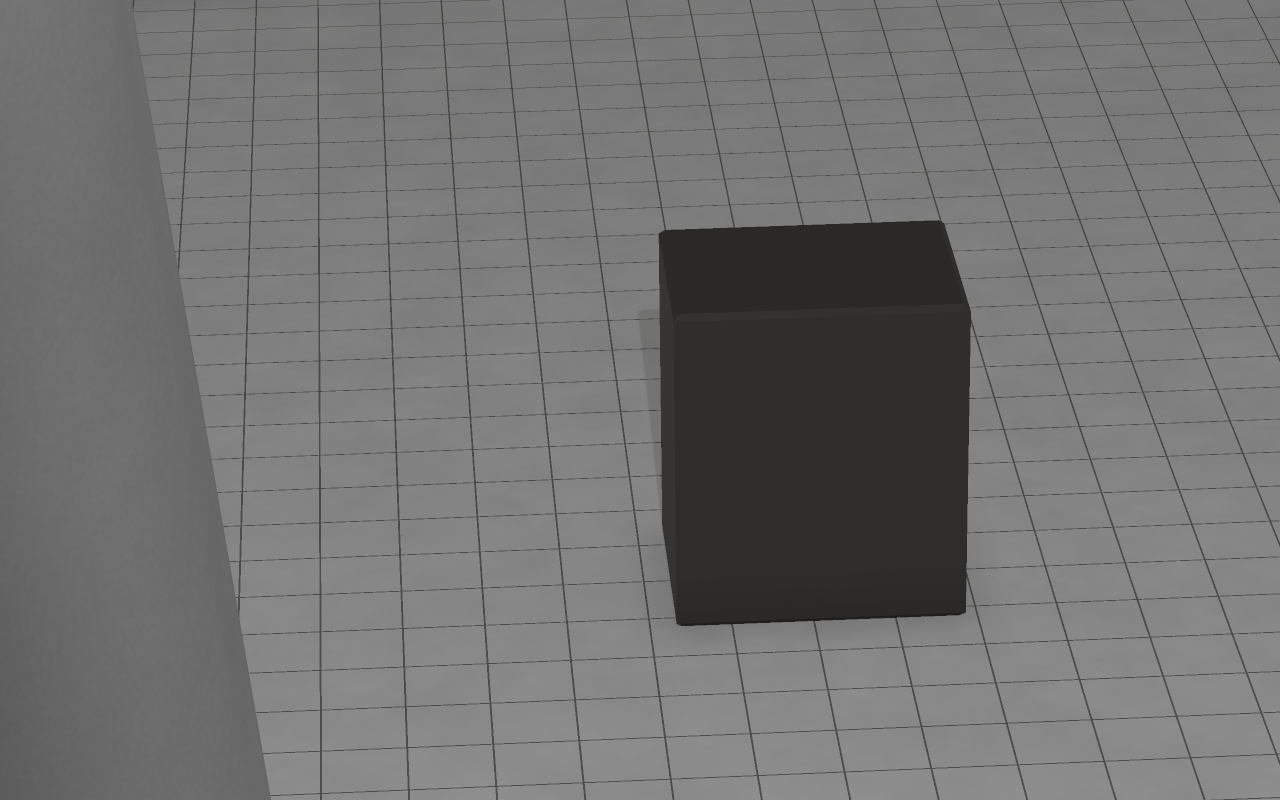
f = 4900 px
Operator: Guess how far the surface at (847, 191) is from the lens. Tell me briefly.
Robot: 12.9 ft.
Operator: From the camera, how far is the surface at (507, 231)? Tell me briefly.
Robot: Estimated at 12.7 ft.
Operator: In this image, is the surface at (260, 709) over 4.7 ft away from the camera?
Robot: Yes.
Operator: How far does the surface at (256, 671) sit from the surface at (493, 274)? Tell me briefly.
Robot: Around 2.2 ft, point to point.
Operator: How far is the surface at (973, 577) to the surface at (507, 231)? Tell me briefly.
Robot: Best guess: 2.3 ft.
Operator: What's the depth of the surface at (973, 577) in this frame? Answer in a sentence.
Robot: That's 10.8 ft.
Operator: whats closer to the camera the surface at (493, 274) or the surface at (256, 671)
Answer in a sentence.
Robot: It's the surface at (256, 671).
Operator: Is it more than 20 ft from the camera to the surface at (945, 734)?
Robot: No.
